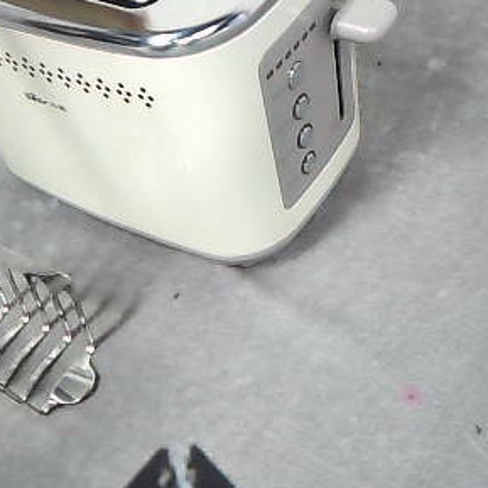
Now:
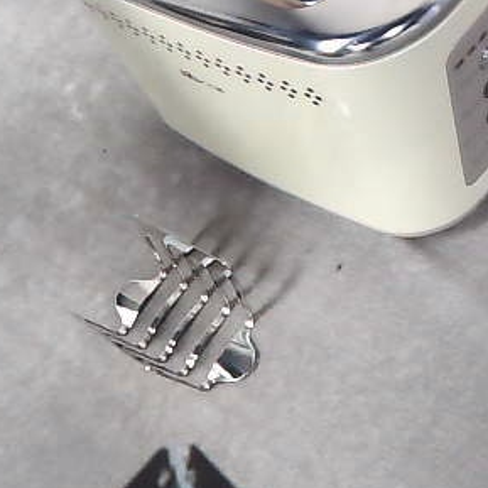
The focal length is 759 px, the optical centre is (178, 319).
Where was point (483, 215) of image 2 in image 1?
[301, 247]
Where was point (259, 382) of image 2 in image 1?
[98, 402]
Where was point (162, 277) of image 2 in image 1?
[4, 312]
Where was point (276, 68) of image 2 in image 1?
[112, 69]
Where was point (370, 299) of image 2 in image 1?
[205, 322]
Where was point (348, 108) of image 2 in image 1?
[176, 108]
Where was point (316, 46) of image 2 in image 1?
[148, 41]
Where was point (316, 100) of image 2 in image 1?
[148, 101]
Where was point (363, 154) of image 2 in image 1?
[192, 162]
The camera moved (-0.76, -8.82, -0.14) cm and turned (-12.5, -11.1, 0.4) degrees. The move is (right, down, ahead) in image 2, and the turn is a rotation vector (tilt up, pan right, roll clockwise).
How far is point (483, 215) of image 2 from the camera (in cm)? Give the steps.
In image 1: (301, 247)
Lens distortion: small
Corrected for the turn = (301, 247) rotated by (12.5, 11.1, -0.4) degrees = (468, 63)
Parallax in y = 63 - 215 = -152 px
Pixels from centre = 63 - 319 = -256 px
Depth = (focal length * move down - pixels from centre * move ahead) / parallax = (759 * (-8.82) - (-256) * (-0.14)) / (-152) = (-6694.38 - 35.84) / (-152) = -6730.22 / (-152) = 44.3 cm
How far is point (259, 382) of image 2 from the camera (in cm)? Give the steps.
In image 1: (98, 402)
Lens distortion: small
Corrected for the turn = (98, 402) rotated by (12.5, 11.1, -0.4) degrees = (246, 235)
Parallax in y = 235 - 382 = -147 px
Pixels from centre = 235 - 319 = -84 px
Depth = (focal length * move down - pixels from centre * move ahead) / parallax = (759 * (-8.82) - (-84) * (-0.14)) / (-147) = (-6694.38 - 11.76) / (-147) = -6706.14 / (-147) = 45.6 cm
